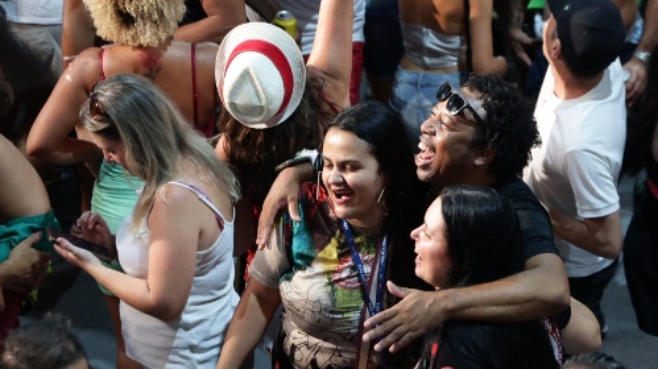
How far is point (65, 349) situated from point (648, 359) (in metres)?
3.09

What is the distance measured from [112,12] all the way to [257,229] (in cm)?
93

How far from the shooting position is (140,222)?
3522mm

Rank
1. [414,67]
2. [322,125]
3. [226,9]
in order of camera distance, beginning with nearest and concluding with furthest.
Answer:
[322,125], [226,9], [414,67]

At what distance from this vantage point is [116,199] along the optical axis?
13.9 feet

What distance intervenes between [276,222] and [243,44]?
25.2 inches

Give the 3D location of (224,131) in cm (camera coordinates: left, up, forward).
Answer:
(35, 18, 395)

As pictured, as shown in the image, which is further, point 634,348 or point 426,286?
point 634,348

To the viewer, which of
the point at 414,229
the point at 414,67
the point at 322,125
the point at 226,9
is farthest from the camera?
the point at 414,67

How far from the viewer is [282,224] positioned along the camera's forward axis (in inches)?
138

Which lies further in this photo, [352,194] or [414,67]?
[414,67]

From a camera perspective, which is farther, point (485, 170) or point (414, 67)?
point (414, 67)

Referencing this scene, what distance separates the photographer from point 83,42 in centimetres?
485

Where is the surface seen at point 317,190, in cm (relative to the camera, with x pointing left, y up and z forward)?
(3, -2, 350)

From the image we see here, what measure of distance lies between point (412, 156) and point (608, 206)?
808mm

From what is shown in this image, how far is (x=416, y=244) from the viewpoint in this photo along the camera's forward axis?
3138 millimetres

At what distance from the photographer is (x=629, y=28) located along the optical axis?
221 inches

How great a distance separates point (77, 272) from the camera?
5.72m

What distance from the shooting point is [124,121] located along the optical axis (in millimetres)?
3472

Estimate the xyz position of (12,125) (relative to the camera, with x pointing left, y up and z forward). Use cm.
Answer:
(156, 29, 591)

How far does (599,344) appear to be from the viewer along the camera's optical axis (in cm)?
350

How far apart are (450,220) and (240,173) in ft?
4.04

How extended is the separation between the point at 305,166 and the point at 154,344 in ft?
2.35
